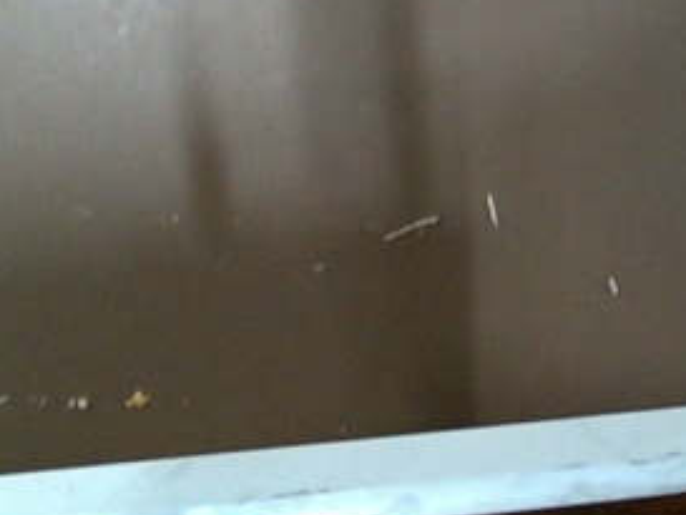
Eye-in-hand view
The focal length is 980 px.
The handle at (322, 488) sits 155 millimeters from the camera.
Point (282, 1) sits 262 millimeters from the camera.
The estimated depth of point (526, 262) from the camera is 296 millimeters.
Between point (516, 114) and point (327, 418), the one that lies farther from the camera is point (327, 418).
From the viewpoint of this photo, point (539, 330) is 308 millimeters away.
